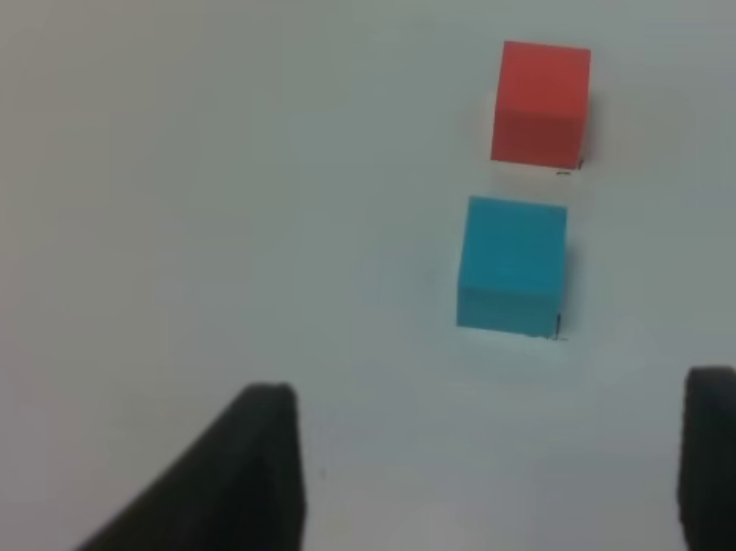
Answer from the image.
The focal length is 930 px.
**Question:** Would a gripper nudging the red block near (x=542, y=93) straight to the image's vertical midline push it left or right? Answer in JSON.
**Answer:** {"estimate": "left"}

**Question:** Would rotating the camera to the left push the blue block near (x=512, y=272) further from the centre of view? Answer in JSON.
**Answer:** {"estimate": "yes"}

